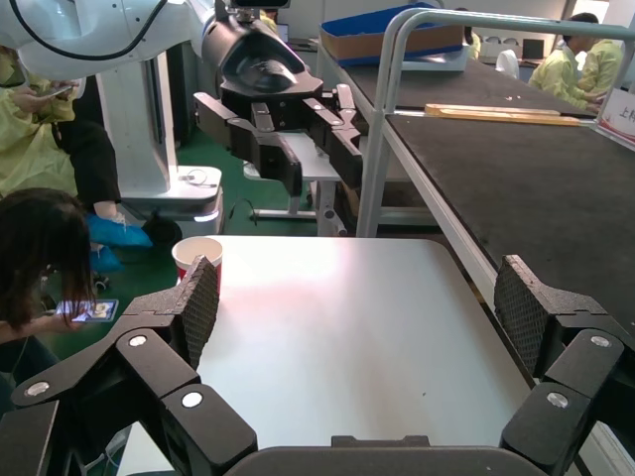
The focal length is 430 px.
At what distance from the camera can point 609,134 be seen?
1197 millimetres

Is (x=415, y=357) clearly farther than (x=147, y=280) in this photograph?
No

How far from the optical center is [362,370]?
725mm

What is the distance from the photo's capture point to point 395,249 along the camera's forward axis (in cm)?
104.3

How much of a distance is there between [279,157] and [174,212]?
2.544 metres

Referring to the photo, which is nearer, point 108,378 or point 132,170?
point 108,378

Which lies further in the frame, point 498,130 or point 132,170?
point 132,170

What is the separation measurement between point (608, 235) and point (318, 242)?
60.5cm

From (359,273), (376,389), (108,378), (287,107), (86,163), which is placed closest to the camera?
(108,378)

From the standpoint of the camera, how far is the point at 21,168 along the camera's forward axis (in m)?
1.921

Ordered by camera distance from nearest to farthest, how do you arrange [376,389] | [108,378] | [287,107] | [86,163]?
[108,378]
[287,107]
[376,389]
[86,163]

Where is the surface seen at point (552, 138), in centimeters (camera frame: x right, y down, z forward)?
(61.8, -26.3, 112.4)

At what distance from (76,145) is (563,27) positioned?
2048mm

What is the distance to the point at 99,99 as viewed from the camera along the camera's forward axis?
93.52 inches

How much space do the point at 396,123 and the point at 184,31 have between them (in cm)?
70.6

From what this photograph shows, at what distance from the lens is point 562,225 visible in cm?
68.4

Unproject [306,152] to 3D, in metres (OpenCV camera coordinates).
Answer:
(-0.047, -0.359, 1.817)

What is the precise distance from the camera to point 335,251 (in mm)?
1033

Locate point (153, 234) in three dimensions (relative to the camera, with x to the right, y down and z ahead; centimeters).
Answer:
(-100.3, -2.1, 266.3)

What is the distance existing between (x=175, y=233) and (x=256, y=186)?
3.477ft

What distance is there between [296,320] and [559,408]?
0.760m

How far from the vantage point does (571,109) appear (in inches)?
56.79

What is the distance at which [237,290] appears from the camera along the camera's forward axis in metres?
0.900
